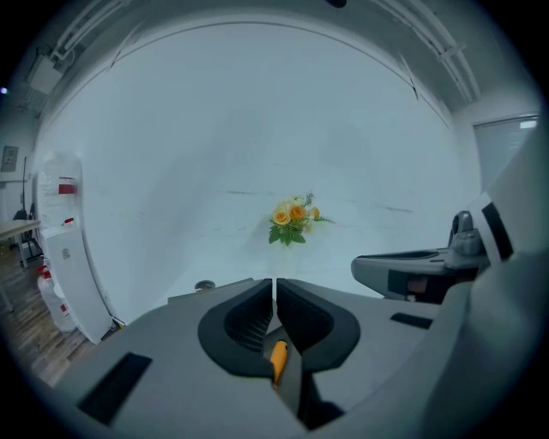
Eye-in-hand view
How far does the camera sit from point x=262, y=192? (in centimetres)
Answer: I'd estimate 44.0cm.
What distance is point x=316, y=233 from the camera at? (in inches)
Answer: Roughly 19.3in.
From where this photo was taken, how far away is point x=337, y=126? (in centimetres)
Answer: About 42.9cm.
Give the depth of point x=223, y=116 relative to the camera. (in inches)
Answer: It's about 14.8in away.
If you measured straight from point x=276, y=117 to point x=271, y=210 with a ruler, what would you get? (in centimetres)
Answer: The distance is about 34.3cm.
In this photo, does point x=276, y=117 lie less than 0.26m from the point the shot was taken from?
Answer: nope
